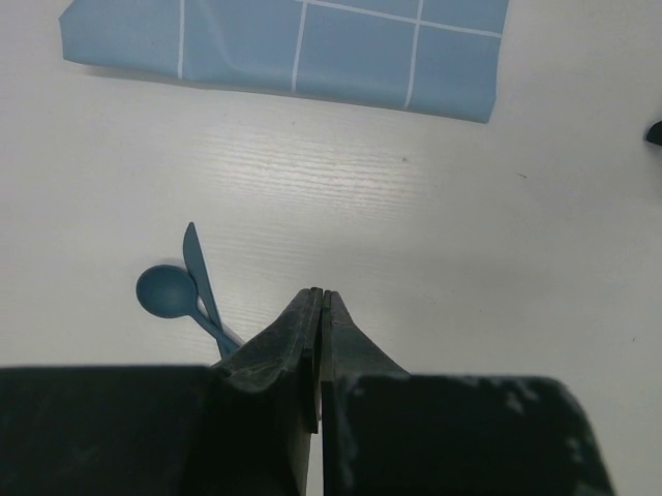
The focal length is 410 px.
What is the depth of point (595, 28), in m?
0.296
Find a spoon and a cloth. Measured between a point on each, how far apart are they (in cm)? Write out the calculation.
Spoon: at (167, 291), depth ≈ 30.9 cm
Cloth: at (417, 56), depth ≈ 29.1 cm
Gap across the image ≈ 25.5 cm
Depth gap = 30.9 - 29.1 = 1.8 cm
Total distance = √(gap across the image² + depth gap²) = √(25.5² + 1.8²) = 25.6 cm
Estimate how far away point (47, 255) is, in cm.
31.8
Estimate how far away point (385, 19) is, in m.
0.290
